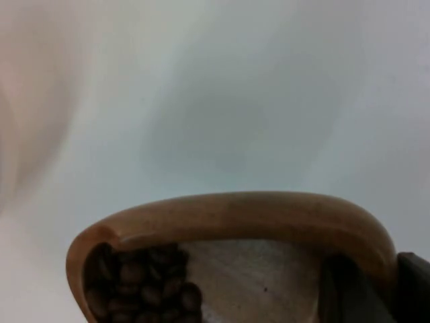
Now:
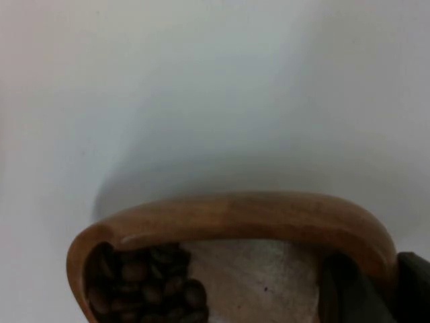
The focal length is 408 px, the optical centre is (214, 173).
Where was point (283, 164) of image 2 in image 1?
[315, 183]
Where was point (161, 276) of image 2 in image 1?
moved
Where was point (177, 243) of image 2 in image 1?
moved
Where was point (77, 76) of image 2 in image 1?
[204, 120]
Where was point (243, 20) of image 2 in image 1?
[302, 101]
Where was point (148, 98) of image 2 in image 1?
[242, 137]
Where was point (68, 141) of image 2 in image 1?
[192, 156]
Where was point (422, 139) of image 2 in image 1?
[394, 178]
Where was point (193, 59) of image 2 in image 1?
[271, 118]
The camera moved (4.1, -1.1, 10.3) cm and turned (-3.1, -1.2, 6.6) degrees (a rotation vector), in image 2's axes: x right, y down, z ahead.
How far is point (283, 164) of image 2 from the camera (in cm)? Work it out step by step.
Match in image 1: (315, 183)
Lens distortion: small
With the camera's turn undone = (315, 183) rotated by (3.1, 1.2, -6.6) degrees = (323, 149)
Parallax in x = 323 - 283 = 40 px
Pixels from centre = 323 - 214 = 109 px
Depth = (focal length * move right - pixels from centre * move ahead) / parallax = (408 * 4.1 - 109 * 10.3) / 40 = (1672.8 - 1122.7) / 40 = 550.1 / 40 = 13.8 cm
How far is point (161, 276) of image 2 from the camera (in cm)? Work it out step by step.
Match in image 1: it moved, so can't triangulate
Estimated depth ≈ 12.7 cm
